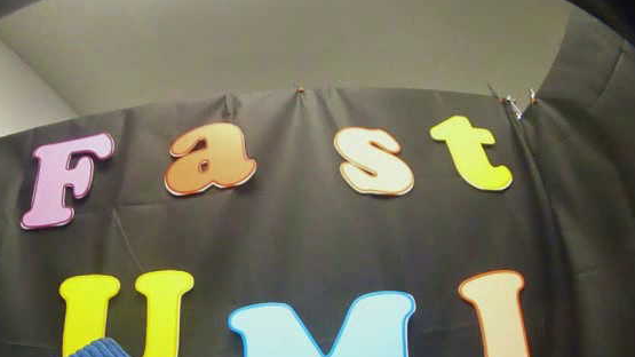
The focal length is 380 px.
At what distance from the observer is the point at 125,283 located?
0.68 meters

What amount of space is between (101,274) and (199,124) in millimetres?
549

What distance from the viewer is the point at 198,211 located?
81.2 cm

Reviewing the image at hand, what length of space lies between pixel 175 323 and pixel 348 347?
0.35 m

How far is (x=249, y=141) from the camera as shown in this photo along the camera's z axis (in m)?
0.96

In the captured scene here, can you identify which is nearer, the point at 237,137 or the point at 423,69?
the point at 237,137

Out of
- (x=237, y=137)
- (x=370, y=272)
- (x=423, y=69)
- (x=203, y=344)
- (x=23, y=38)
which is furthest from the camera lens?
(x=423, y=69)

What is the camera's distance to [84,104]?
245.2 centimetres

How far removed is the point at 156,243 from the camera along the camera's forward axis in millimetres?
751

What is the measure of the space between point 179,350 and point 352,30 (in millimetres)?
2493

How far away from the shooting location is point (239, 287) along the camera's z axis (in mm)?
685

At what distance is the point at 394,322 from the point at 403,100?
0.76 meters

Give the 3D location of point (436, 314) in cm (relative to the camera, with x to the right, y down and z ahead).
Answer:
(25.7, 27.1, 66.7)

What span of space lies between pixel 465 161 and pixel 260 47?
6.307 ft

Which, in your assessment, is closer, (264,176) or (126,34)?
(264,176)

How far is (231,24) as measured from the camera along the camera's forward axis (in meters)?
2.22

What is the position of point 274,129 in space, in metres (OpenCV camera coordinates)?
(-0.110, -0.149, 0.992)

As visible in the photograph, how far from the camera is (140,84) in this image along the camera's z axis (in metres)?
2.47

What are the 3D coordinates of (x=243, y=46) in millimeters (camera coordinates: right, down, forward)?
(-412, -1060, 2414)

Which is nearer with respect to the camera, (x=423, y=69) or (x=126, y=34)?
(x=126, y=34)

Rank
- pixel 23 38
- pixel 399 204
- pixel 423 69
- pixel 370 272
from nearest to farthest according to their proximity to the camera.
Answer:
pixel 370 272 → pixel 399 204 → pixel 23 38 → pixel 423 69

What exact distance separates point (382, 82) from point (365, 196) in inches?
94.06

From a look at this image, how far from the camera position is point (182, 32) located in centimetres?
216.5
